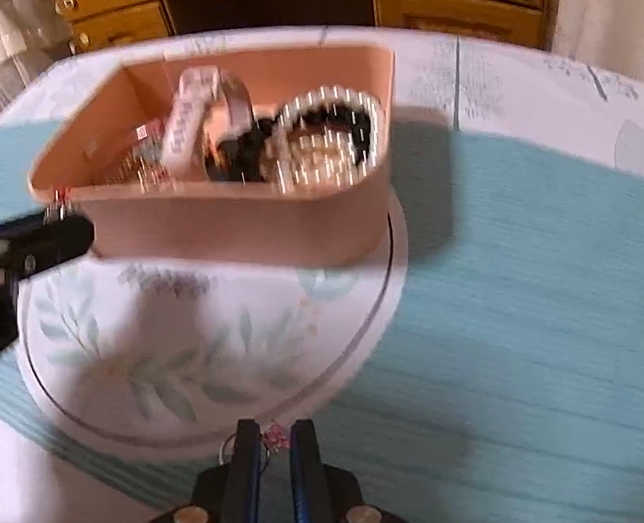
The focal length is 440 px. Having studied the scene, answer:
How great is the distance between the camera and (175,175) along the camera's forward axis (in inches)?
7.14

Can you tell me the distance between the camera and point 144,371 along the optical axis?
6.42 inches

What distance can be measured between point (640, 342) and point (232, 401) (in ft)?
0.567

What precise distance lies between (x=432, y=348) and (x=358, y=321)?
0.100ft

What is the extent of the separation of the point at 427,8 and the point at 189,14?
544 millimetres

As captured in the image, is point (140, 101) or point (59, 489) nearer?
point (59, 489)

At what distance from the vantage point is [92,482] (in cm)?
13.5

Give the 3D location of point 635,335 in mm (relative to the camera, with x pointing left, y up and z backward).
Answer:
(-136, -26, -151)

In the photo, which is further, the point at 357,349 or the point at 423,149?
the point at 423,149

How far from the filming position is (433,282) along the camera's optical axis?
0.176 m

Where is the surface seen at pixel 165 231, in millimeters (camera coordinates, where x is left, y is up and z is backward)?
(67, 14, -179)

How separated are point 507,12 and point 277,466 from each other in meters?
0.871

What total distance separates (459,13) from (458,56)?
0.574 metres

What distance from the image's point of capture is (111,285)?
0.193 meters

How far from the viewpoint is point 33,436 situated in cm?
14.7

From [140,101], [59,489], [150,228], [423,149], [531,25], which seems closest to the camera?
[59,489]

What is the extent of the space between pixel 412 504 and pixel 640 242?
171 millimetres

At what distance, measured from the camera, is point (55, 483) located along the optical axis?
134 millimetres

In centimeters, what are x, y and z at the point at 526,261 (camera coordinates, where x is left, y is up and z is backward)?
(-9.1, 0.2, -17.9)

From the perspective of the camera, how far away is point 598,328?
155mm

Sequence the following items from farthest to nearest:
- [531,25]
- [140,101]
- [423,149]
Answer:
[531,25] → [140,101] → [423,149]

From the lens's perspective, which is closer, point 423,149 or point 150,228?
point 150,228

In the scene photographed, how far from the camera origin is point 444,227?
193mm
